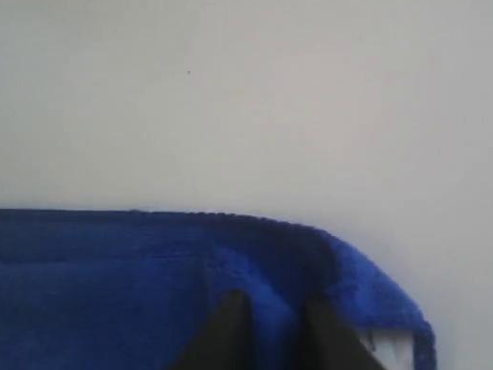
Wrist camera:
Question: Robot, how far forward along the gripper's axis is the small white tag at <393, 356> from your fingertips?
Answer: about 0.3 in

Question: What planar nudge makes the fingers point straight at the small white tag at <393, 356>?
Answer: right by 1.4 in; down by 0.6 in

